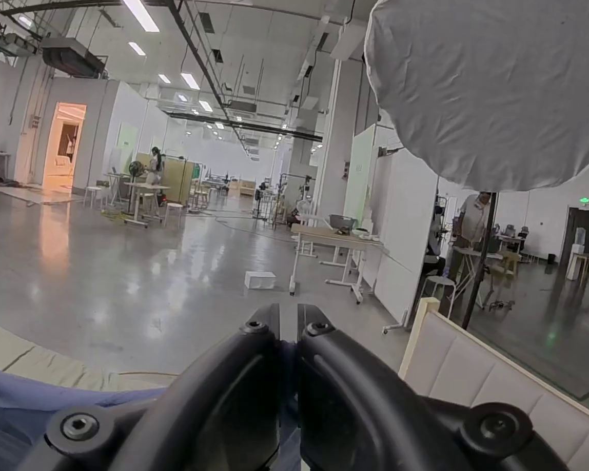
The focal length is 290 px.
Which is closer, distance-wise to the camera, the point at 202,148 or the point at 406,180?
the point at 406,180

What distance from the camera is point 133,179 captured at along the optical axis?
5.445 m

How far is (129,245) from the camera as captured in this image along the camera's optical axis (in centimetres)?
368.3

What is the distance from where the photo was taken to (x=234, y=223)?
6626 mm

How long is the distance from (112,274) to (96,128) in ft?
16.190

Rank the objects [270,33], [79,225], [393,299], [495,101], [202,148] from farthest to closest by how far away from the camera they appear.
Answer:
[202,148] → [270,33] → [79,225] → [393,299] → [495,101]

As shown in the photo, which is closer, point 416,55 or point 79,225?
point 416,55

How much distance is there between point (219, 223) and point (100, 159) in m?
3.259

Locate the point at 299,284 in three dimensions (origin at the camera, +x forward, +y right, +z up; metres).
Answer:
(3.607, 0.061, -0.615)

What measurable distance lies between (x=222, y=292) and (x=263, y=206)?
4266mm

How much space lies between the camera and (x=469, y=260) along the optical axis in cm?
337.6

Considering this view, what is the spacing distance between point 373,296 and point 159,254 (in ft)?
9.193

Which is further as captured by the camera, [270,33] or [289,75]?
[289,75]

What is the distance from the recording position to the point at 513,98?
599 mm

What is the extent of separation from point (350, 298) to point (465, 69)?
9.823 feet

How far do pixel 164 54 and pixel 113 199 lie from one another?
12.593 ft

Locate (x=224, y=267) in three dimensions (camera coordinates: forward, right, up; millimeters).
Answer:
(3753, -903, -438)

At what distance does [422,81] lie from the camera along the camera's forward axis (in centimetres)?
73.1

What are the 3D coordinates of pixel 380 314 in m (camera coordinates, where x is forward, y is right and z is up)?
(2.978, 0.910, -0.866)

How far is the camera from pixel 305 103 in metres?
6.880

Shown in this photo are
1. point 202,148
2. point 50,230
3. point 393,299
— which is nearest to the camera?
point 393,299

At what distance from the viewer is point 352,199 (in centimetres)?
411.6

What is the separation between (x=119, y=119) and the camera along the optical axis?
5.854m
